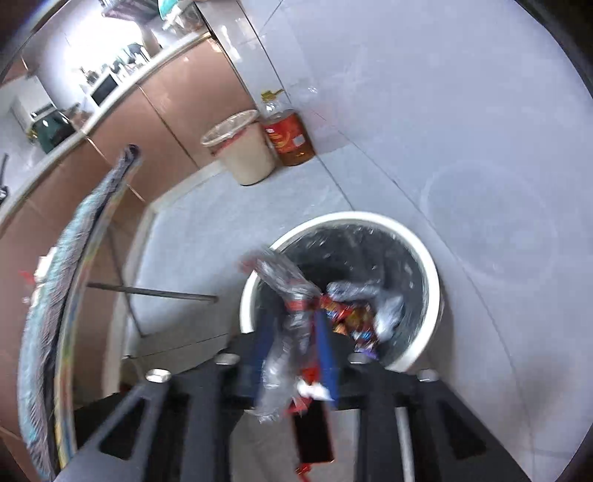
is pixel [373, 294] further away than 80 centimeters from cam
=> no
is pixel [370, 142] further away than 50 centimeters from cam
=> no
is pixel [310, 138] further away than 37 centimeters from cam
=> yes
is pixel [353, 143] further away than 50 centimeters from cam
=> no
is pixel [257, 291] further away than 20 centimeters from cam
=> yes
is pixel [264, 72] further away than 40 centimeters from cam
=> yes
